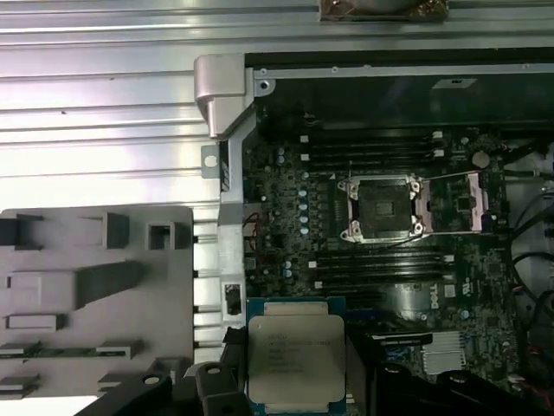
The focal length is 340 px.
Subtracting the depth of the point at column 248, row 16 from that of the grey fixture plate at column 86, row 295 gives -152 mm.
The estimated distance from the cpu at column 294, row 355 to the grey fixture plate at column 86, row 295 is 198 mm.
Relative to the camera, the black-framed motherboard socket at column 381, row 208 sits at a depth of 383 mm.
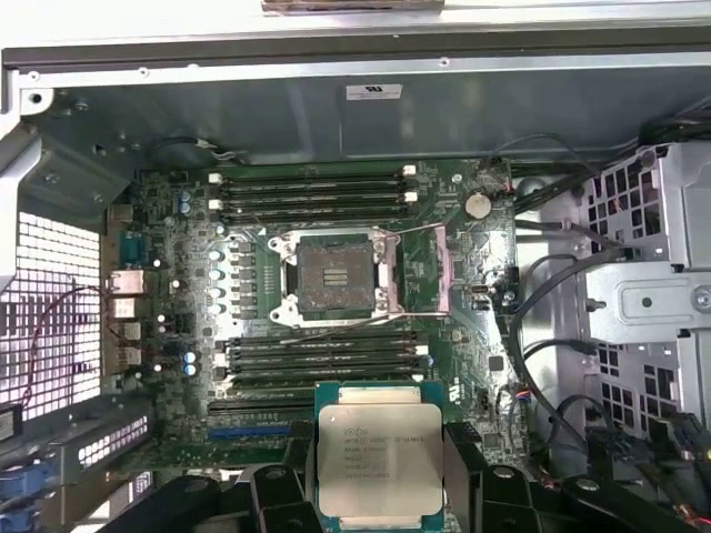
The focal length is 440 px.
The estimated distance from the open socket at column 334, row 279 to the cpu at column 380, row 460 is 207 mm.
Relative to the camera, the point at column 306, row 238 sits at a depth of 344 mm.
